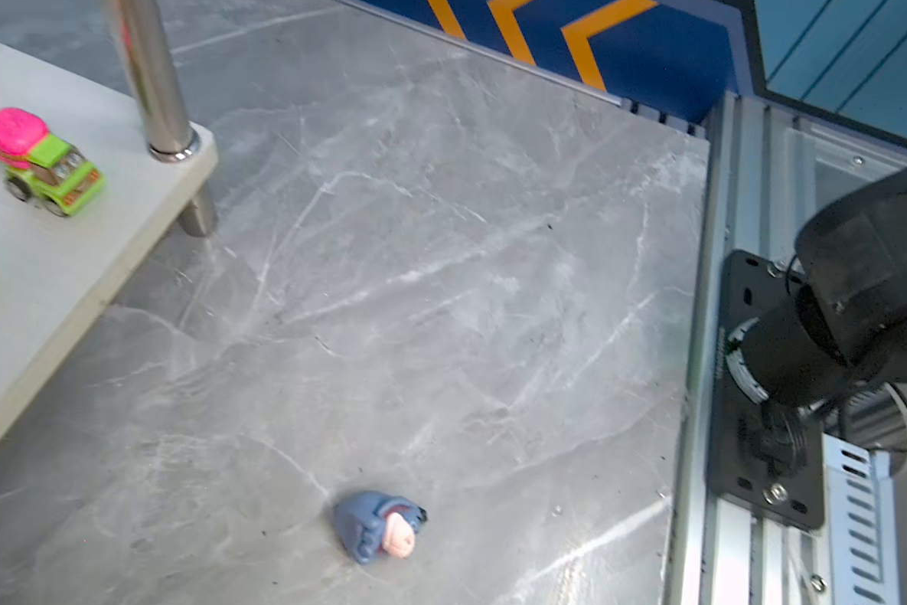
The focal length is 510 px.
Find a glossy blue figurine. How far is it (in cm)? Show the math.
Position in the image: (375, 521)
Opposite edges: (337, 532), (426, 517)
Apparent size = √((426 − 337)² + (532 − 517)²) = 90 px
True size ≈ 4.8 cm
Distance = focal length × true size / apparent size = 510 × 4.8 / 90 = 27.2 cm
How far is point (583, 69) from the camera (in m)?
0.568
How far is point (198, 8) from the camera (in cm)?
48.3
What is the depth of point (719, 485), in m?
0.324
